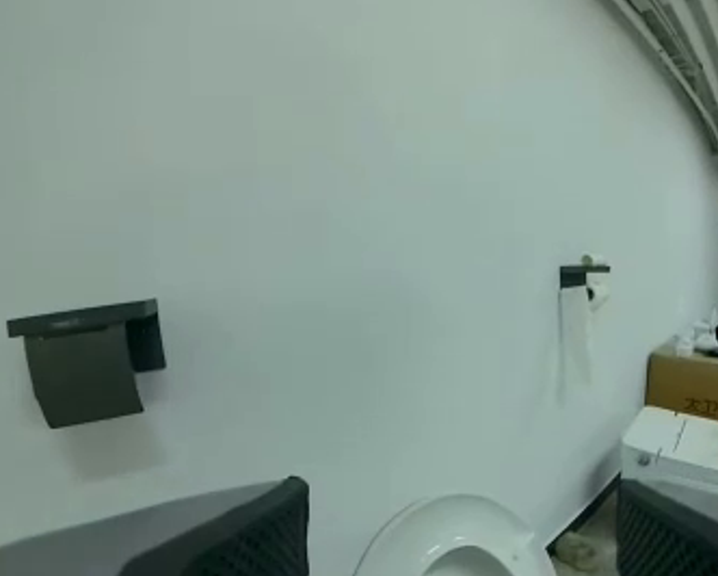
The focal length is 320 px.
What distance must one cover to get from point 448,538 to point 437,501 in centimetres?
4.8

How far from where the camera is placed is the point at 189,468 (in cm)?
46.5

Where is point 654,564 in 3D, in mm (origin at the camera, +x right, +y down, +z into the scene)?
(80, 81, 47)

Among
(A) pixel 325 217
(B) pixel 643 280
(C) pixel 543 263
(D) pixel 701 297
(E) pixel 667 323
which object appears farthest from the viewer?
(D) pixel 701 297

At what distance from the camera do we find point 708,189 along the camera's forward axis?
2080mm

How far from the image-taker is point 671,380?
1.049m

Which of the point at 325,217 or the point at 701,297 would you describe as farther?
the point at 701,297

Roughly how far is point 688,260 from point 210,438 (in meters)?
2.852

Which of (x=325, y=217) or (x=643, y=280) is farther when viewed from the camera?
(x=643, y=280)

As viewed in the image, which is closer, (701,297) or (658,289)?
(658,289)

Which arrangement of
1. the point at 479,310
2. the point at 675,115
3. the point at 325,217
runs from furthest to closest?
1. the point at 675,115
2. the point at 479,310
3. the point at 325,217

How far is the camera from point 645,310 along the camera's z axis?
115.9cm

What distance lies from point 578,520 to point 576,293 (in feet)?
3.254

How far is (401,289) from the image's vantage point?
62.5cm

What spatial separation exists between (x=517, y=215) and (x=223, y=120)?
674 millimetres

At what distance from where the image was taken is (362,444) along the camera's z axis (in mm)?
579

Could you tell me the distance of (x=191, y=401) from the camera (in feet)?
1.565

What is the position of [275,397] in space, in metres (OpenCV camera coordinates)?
(-0.141, 0.174, 0.527)

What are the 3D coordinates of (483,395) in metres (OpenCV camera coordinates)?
(0.288, 0.256, 0.703)

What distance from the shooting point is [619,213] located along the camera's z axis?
3.384ft

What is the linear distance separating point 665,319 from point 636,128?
43.10 inches

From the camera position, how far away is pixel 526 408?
0.770 metres

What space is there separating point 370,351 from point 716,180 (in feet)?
16.110
